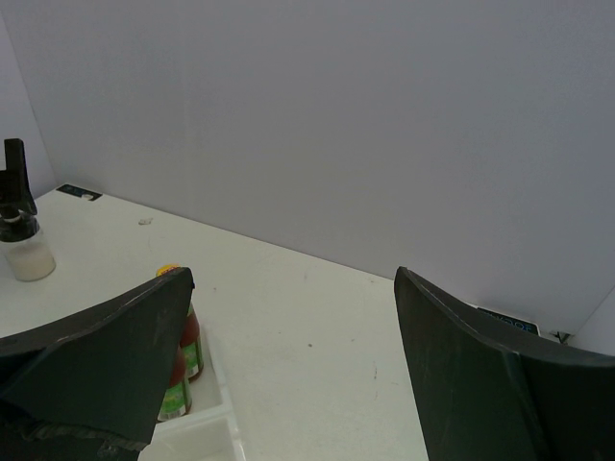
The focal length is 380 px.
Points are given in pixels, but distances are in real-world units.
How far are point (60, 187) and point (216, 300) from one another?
54.4 cm

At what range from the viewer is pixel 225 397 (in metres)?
0.44

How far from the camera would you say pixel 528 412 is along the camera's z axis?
0.06 metres

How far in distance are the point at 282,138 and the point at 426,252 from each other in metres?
0.34

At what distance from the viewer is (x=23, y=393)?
63 millimetres

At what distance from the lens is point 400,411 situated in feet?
1.77

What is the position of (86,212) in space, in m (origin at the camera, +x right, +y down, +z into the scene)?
(-0.492, -0.053, 0.833)

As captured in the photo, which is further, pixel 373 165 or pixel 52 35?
pixel 52 35

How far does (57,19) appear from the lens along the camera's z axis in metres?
0.69

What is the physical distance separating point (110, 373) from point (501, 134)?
23.99 inches

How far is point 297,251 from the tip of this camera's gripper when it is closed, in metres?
0.66

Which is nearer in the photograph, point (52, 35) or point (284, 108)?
point (284, 108)

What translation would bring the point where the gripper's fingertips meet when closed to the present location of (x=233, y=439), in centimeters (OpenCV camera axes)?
(-7.5, 20.6, 26.0)

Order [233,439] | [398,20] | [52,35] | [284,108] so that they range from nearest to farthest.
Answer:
1. [233,439]
2. [398,20]
3. [284,108]
4. [52,35]

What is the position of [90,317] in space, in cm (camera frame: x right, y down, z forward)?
(-5.5, 2.0, 9.4)

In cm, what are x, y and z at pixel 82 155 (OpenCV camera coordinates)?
(-51.8, -18.7, 85.6)

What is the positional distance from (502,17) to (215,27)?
0.43m

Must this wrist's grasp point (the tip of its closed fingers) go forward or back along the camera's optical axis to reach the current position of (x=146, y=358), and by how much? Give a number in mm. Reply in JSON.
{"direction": "back", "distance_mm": 39}

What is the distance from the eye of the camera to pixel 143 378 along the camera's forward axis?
4.30 inches

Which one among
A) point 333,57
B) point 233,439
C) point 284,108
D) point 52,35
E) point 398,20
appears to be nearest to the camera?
point 233,439

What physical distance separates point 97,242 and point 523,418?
83.6 centimetres

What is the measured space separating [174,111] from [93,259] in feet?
1.06

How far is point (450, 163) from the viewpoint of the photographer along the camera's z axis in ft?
2.00

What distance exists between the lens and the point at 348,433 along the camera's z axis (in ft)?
1.66

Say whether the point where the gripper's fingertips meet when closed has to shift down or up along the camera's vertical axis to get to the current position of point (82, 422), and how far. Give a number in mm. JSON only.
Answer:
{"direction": "down", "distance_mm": 23}

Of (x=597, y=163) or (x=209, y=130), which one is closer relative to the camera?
(x=597, y=163)

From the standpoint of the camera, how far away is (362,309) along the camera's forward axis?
69.2 cm
